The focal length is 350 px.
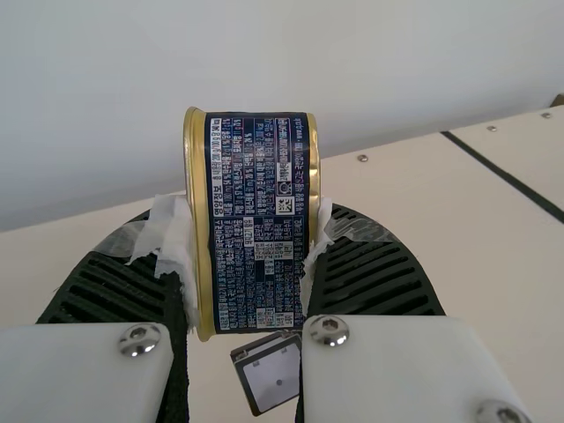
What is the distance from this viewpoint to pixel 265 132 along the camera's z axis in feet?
0.381

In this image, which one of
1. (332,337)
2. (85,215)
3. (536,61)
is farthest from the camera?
(536,61)

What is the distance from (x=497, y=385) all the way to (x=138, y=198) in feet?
1.456

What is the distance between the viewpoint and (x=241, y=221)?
119 mm

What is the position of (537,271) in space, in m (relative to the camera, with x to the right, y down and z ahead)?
(0.274, 0.072, 0.365)

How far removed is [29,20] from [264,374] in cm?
35.4

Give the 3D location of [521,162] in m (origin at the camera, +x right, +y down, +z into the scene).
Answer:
(0.345, -0.062, 0.492)

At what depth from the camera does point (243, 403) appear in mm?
256

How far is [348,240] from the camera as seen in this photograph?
0.107 meters

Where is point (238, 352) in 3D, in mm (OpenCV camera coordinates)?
(-36, 122, 282)

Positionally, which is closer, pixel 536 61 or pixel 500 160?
pixel 500 160

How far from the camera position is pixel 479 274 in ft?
1.168

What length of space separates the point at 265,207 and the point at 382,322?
0.059m

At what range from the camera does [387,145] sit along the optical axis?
504 mm

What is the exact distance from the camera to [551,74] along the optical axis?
649 mm

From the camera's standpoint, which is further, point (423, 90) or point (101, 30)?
point (423, 90)

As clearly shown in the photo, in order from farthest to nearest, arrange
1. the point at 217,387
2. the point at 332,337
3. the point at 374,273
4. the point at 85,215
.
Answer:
1. the point at 85,215
2. the point at 217,387
3. the point at 374,273
4. the point at 332,337

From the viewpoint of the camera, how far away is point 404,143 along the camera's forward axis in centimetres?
51.3

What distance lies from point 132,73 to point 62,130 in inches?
3.75

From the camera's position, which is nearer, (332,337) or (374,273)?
(332,337)

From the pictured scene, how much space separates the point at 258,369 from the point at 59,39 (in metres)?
0.336

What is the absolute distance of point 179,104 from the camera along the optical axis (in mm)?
391

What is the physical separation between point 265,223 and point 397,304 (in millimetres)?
53
